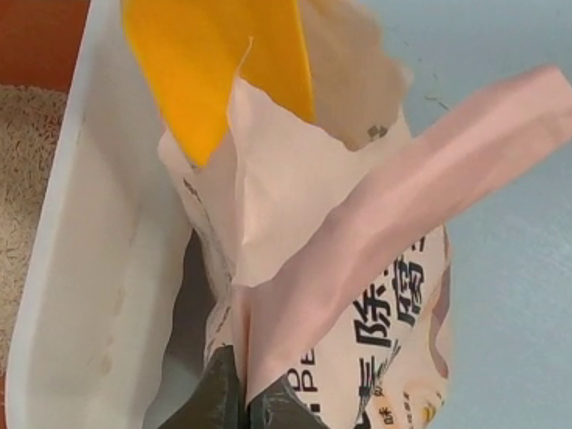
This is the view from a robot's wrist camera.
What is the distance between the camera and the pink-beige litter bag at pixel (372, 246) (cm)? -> 11.0 centimetres.
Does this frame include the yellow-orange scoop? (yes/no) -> Yes.
